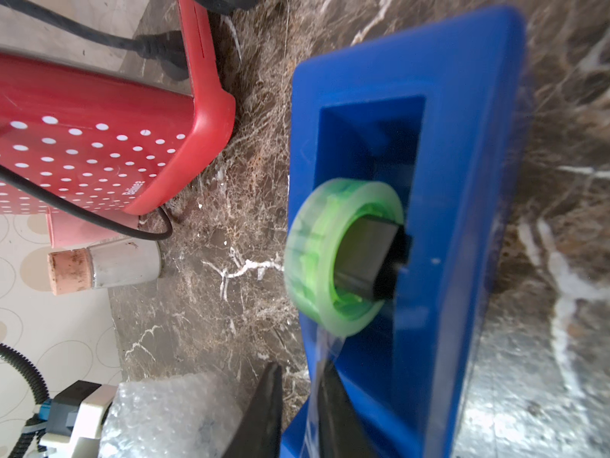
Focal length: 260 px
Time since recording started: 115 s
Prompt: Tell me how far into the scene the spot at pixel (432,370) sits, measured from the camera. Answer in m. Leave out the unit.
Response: 0.070

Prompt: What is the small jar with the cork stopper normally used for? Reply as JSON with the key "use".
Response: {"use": "storing small amounts of dry goods or other small items"}

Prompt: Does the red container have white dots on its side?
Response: Yes, it does.

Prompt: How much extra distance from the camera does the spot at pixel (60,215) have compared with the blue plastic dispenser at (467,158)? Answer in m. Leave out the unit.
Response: 0.273

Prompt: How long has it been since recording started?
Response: 115 seconds.

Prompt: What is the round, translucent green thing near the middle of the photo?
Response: A roll of clear tape.

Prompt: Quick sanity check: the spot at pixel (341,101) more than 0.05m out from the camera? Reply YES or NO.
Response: YES

